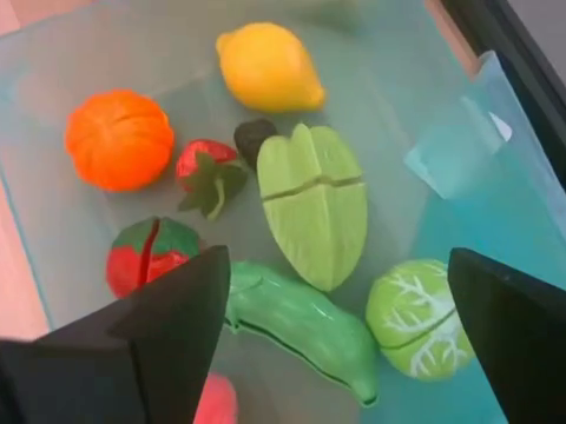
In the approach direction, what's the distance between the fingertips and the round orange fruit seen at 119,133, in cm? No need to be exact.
9 cm.

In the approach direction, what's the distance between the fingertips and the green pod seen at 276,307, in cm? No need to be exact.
5 cm.

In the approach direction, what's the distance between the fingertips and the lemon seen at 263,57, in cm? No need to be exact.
11 cm.

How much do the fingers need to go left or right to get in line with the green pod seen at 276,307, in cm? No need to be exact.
Left 2 cm.

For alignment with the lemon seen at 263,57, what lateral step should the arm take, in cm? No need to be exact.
Left 3 cm.

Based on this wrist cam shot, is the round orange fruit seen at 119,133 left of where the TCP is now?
Yep.

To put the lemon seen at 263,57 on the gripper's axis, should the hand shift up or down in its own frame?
Up.

